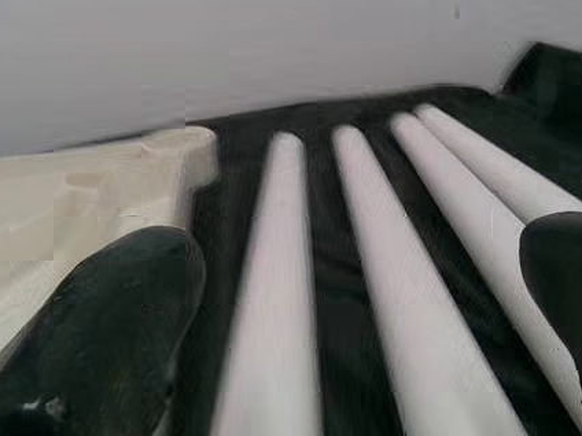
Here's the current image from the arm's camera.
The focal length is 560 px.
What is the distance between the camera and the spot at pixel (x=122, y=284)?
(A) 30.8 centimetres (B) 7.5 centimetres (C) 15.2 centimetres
B
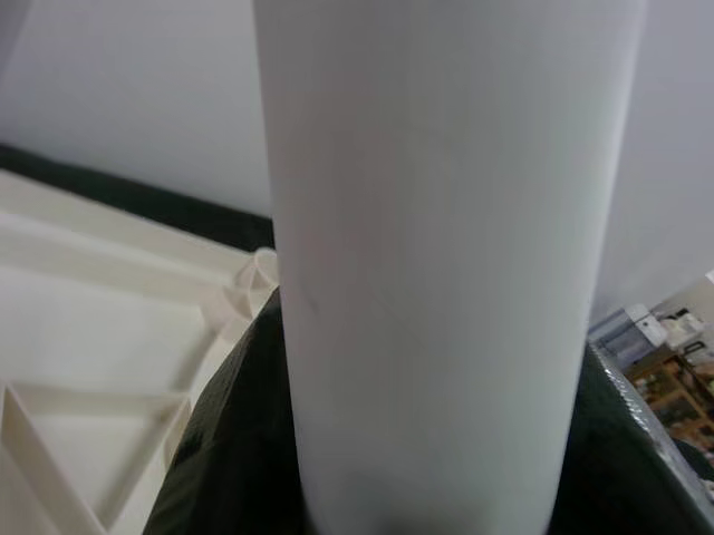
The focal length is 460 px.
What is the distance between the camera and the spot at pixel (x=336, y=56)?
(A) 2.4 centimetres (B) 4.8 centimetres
B
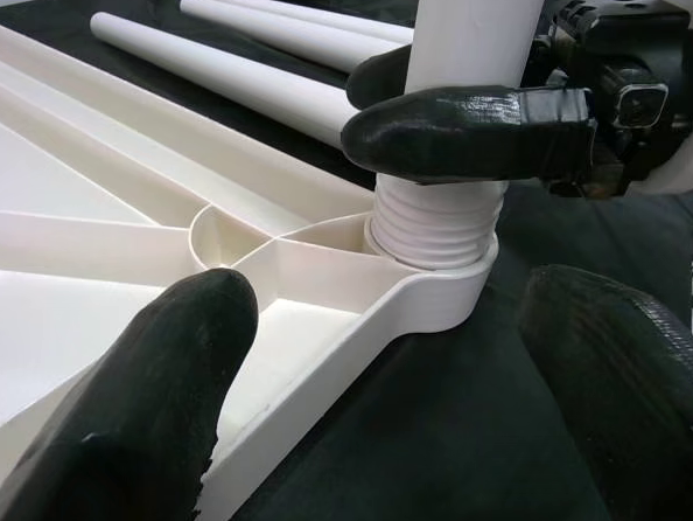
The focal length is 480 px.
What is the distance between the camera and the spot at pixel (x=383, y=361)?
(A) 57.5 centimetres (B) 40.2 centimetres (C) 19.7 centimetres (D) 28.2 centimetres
C
